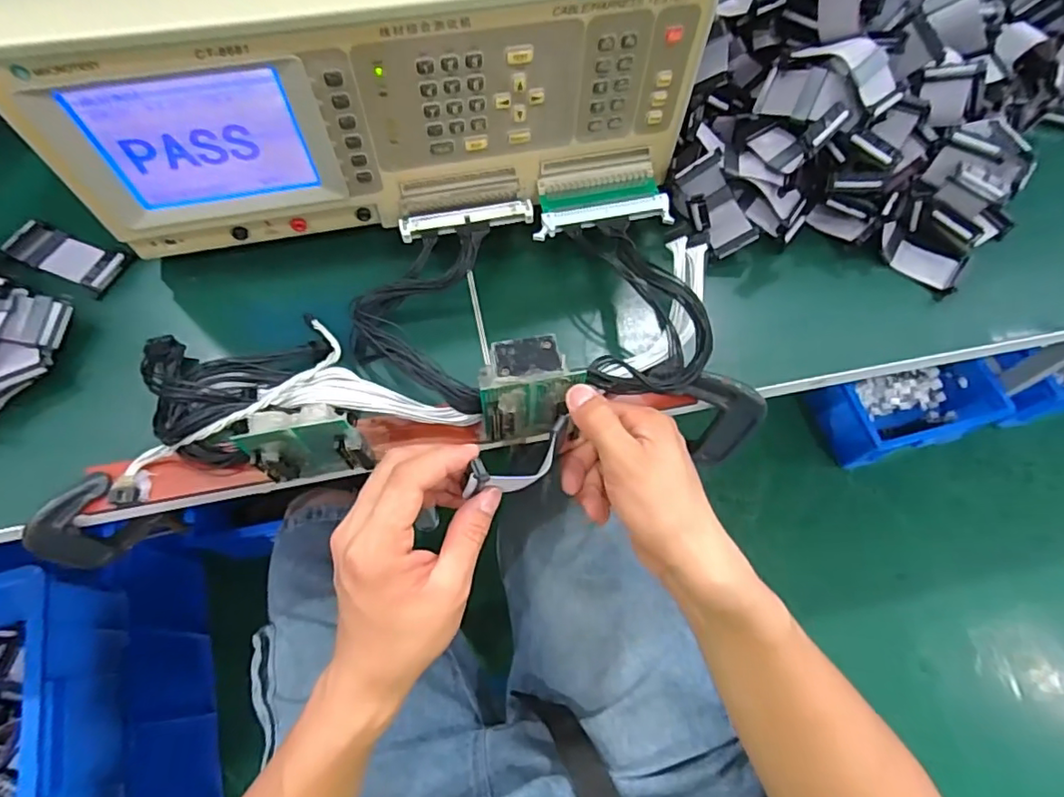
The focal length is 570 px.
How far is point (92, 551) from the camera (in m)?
0.386
